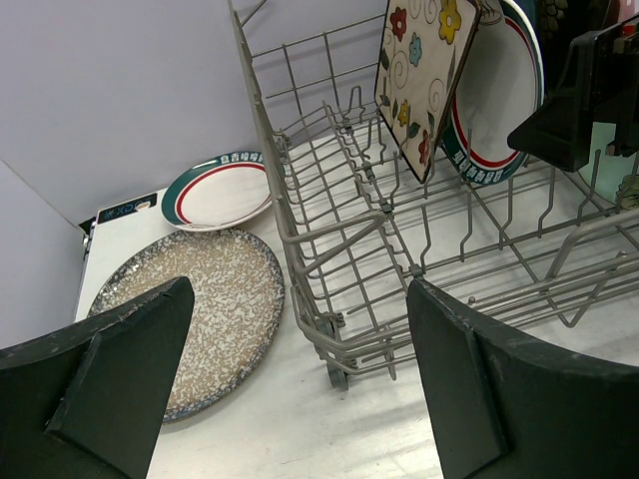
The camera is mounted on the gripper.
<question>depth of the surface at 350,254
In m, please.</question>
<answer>Depth: 0.503 m.</answer>
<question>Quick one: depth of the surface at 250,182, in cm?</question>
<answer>About 63.4 cm.</answer>
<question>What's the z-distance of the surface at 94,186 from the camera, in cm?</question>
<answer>65.7 cm, roughly.</answer>
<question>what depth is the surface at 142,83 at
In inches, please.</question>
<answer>Roughly 21.8 in from the viewpoint.</answer>
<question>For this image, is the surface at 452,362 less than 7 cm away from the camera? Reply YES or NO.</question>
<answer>NO.</answer>
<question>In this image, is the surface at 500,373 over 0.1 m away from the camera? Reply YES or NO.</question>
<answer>NO.</answer>
